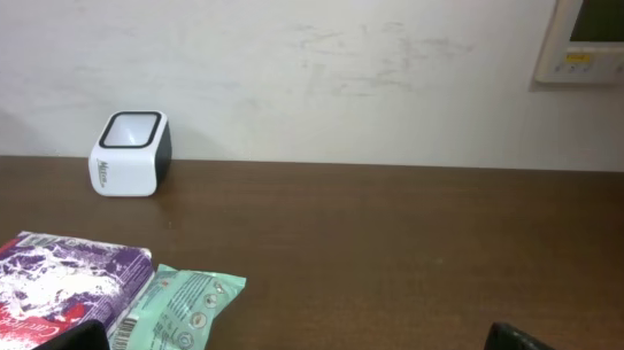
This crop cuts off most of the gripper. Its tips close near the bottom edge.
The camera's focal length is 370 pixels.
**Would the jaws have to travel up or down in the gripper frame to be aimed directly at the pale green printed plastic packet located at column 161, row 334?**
Down.

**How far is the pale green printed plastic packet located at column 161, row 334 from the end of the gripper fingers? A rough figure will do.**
Roughly 0.20 meters.

